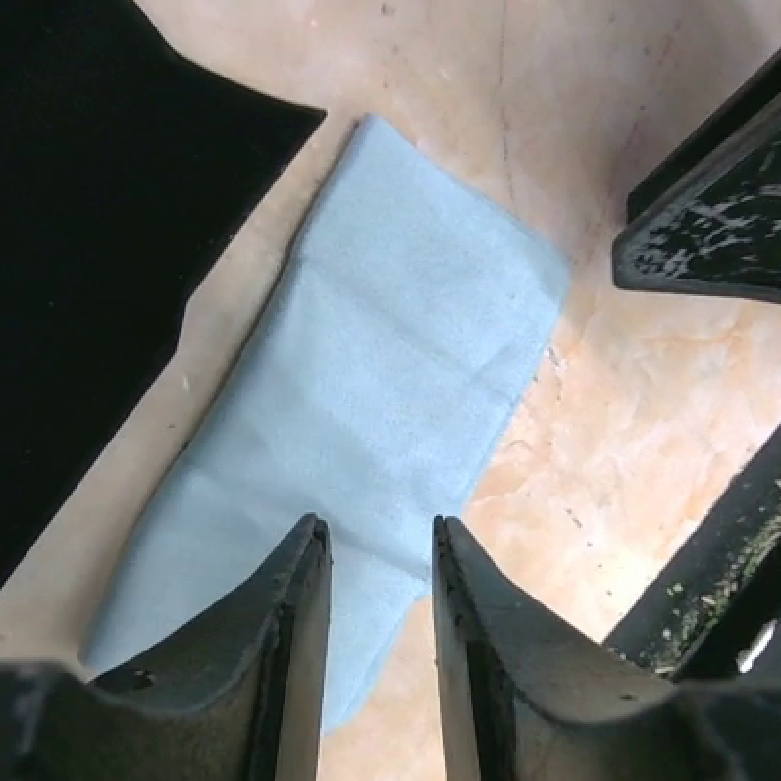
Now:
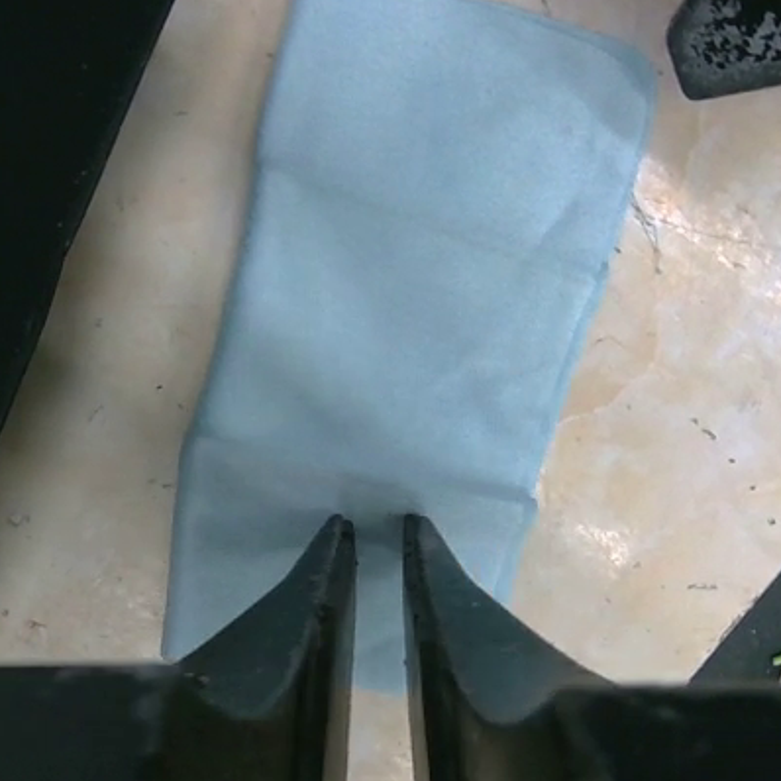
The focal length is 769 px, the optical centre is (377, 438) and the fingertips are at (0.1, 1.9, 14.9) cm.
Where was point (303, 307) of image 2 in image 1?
[299, 379]
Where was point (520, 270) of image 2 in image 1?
[462, 388]
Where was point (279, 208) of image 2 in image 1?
[305, 298]
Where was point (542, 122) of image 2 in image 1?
[497, 286]
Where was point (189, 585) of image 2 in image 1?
[130, 601]
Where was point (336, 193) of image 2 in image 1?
[348, 297]
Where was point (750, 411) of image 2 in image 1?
[604, 509]
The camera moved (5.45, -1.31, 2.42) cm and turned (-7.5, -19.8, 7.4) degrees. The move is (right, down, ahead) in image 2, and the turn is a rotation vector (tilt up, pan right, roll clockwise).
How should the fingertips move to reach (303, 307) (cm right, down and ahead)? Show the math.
Match in image 1: (299, 379)
Lens distortion: small
Without the rotation = (299, 379) rotated by (7.5, 19.8, -7.4) degrees = (555, 266)
Shift in x = 555 - 303 = 252 px
Pixels from centre = 555 - 377 = 178 px
Depth = (focal length · move right - pixels from centre · move ahead) / shift = (769 · 5.45 - 178 · 2.42) / 252 = (4191.05 - 430.76) / 252 = 3760.29 / 252 = 14.9 cm
Right of the camera = (x - centre x) · depth / focal length = (303 - 377) · 14.9 / 769 = -1.4 cm
Down from the camera = (y - centre y) · depth / focal length = (307 - 438) · 14.9 / 769 = -2.5 cm
Offset = (right, down, depth) - fingertips = (-1.4, -2.5, 14.9) - (0.1, 1.9, 14.9) = (-1.5, -4.4, 0.0) cm
Between the fingers? no
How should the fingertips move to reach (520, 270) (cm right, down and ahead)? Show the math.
Match in image 1: (462, 388)
Lens distortion: small
Without the rotation = (462, 388) rotated by (7.5, 19.8, -7.4) degrees = (743, 243)
Shift in x = 743 - 520 = 223 px
Pixels from centre = 743 - 377 = 366 px
Depth = (focal length · move right - pixels from centre · move ahead) / shift = (769 · 5.45 - 366 · 2.42) / 223 = (4191.05 - 885.72) / 223 = 3305.33 / 223 = 14.8 cm
Right of the camera = (x - centre x) · depth / focal length = (520 - 377) · 14.8 / 769 = 2.8 cm
Down from the camera = (y - centre y) · depth / focal length = (270 - 438) · 14.8 / 769 = -3.2 cm
Offset = (right, down, depth) - fingertips = (2.8, -3.2, 14.8) - (0.1, 1.9, 14.9) = (2.7, -5.1, -0.1) cm
Between the fingers? no
